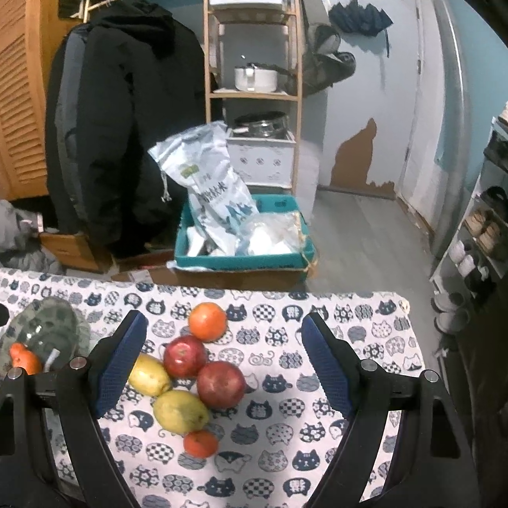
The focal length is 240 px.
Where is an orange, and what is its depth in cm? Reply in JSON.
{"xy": [208, 320], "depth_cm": 37.1}
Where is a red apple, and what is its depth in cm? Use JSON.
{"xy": [221, 383], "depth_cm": 29.5}
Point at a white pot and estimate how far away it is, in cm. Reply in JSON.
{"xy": [249, 78], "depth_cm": 61.3}
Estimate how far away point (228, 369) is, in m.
0.312
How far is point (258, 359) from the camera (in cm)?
37.6
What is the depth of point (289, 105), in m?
0.847
